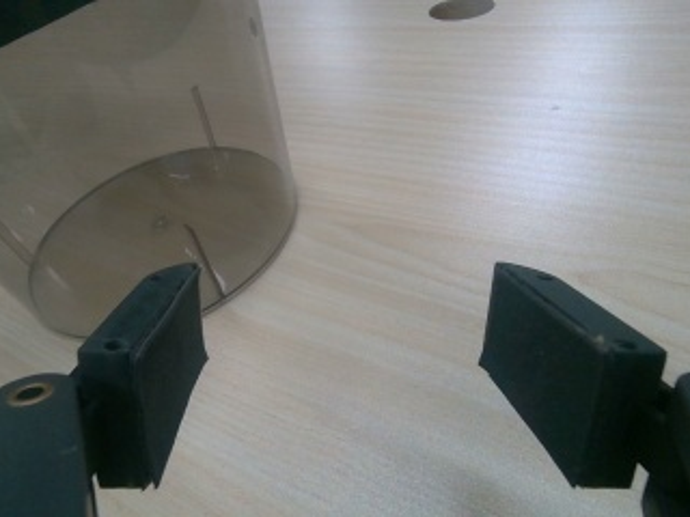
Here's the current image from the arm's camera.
Which lies at a shorter distance from the camera: the spot at [350, 356] or the spot at [456, 453]?
(A) the spot at [350, 356]
(B) the spot at [456, 453]

B

Depth estimate for the spot at [212, 93], please.
(A) 52 centimeters
(B) 15 centimeters
(C) 28 centimeters
(D) 8 centimeters

B

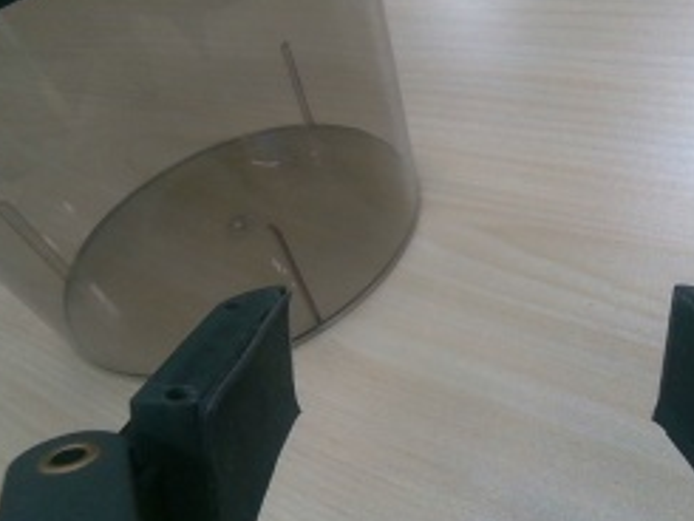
Which lies at a shorter distance from the camera: the spot at [409, 434] or the spot at [46, 310]?
(A) the spot at [409, 434]
(B) the spot at [46, 310]

A

Depth estimate for the spot at [318, 1], please.
(A) 35 centimeters
(B) 23 centimeters
(C) 10 centimeters
(D) 15 centimeters

D

